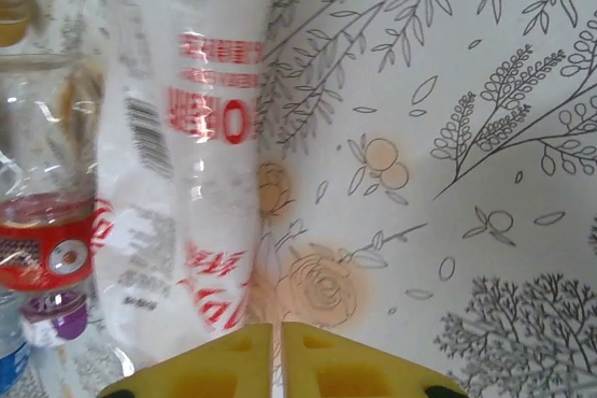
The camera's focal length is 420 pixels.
Input: Sweeping the red-labelled bottle near [37, 243] farther from the white-labelled bottle near [199, 174]: fingers go on which side of the red-labelled bottle near [37, 243], left or right, in the camera view?
Output: right
Input: A graduated filter darkens the photo progressively toward its bottom edge. Which of the red-labelled bottle near [37, 243] or the white-labelled bottle near [199, 174] gets darkened more?
Output: the red-labelled bottle
Input: Suppose a calibration error shifted a marker from the red-labelled bottle near [37, 243] to the white-labelled bottle near [199, 174]. In which direction is the shift, right or left?
Output: right
Input: If the robot collected items in top-down order as shown in the photo, which of the white-labelled bottle near [199, 174] or the red-labelled bottle near [37, 243] would be collected later?
Output: the red-labelled bottle
